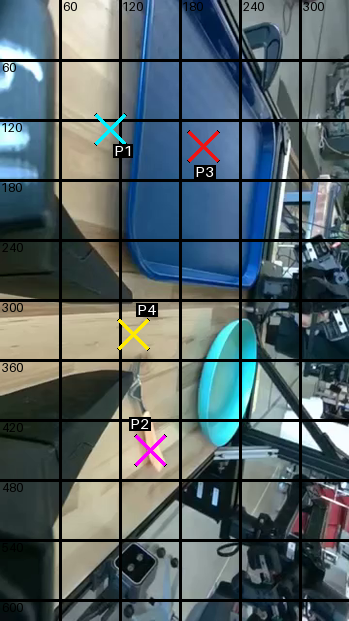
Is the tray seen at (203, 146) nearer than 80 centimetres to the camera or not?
yep
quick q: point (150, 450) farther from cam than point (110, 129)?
yep
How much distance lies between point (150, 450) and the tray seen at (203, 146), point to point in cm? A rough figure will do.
45
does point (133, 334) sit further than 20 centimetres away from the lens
yep
